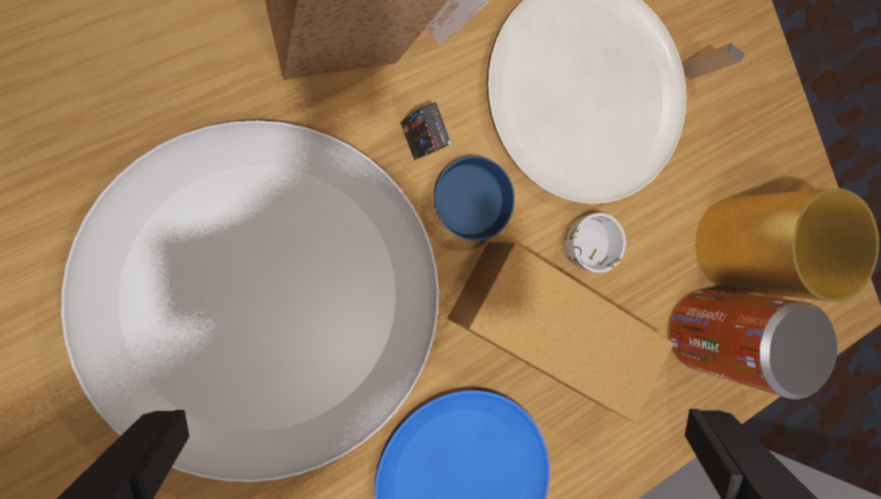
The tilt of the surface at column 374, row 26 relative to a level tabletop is 90°.
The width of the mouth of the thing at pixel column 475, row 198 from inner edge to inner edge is 6.3 cm.
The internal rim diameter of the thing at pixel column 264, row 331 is 24.4 cm.
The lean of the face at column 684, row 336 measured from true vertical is 0°.
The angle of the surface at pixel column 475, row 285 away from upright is 0°.
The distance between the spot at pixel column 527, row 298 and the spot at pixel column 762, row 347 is 17.6 cm.
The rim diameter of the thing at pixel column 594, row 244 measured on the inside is 4.4 cm.
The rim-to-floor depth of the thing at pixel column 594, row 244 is 1.9 cm.
